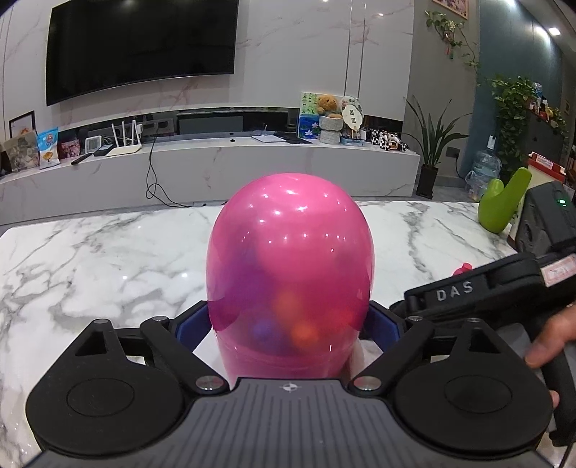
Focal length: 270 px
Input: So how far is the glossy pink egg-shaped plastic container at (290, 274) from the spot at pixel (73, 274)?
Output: 32 centimeters
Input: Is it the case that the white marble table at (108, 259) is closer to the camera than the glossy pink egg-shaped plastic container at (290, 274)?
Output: no
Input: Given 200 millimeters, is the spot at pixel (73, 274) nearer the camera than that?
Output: no
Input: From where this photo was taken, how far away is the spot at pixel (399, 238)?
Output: 39 centimeters
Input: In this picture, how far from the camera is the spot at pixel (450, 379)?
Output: 5 centimeters
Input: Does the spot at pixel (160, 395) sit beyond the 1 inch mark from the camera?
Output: yes
